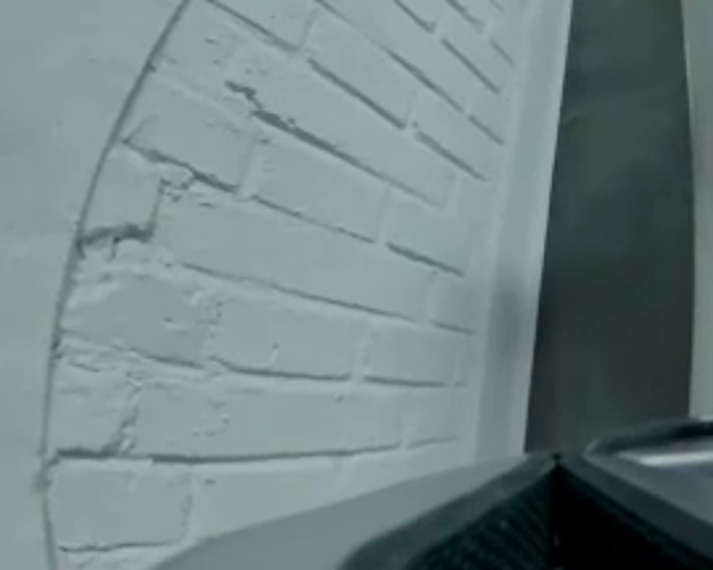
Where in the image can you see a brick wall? (289, 252)
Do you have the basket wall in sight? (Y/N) N
